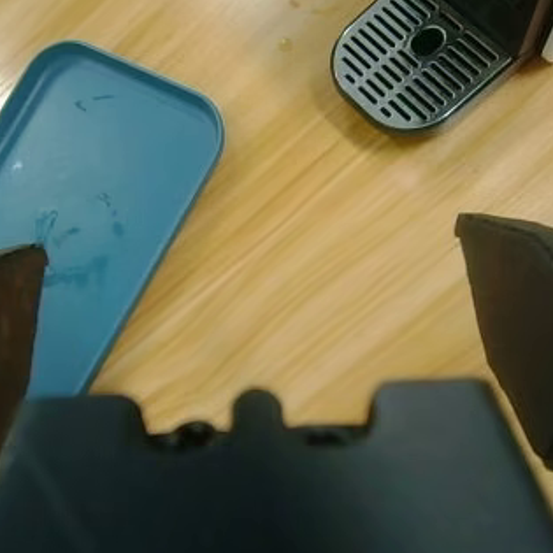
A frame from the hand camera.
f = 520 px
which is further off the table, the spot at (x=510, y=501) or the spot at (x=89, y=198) It's the spot at (x=510, y=501).
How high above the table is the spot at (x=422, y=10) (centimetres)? Its height is 2.6 cm.
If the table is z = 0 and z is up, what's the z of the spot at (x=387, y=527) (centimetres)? It's 25.8 cm up.
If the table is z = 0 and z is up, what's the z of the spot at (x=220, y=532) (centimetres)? Its height is 26.1 cm.
